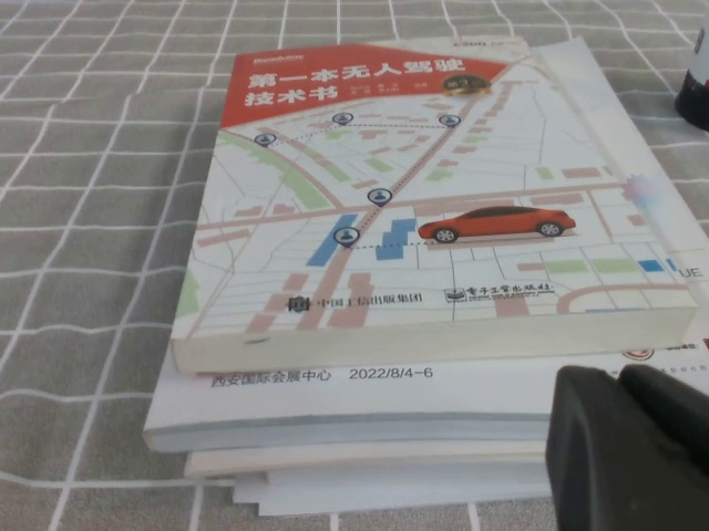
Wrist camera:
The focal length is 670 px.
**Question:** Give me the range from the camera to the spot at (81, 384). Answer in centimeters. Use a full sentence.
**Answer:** Relative to the camera, the spot at (81, 384) sits at a depth of 28.4 cm.

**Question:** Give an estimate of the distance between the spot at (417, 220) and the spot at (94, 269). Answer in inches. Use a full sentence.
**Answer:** The distance from the spot at (417, 220) to the spot at (94, 269) is 6.8 in.

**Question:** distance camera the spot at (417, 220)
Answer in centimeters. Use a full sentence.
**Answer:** The spot at (417, 220) appears at a camera distance of 26.9 cm.

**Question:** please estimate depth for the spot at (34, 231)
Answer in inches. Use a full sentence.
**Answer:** The distance between the lens and the spot at (34, 231) is 14.4 in.

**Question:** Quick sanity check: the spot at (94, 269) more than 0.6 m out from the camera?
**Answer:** no

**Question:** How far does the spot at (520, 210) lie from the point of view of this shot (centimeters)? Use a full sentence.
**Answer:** Seen from the camera, the spot at (520, 210) lies at a depth of 27.0 cm.

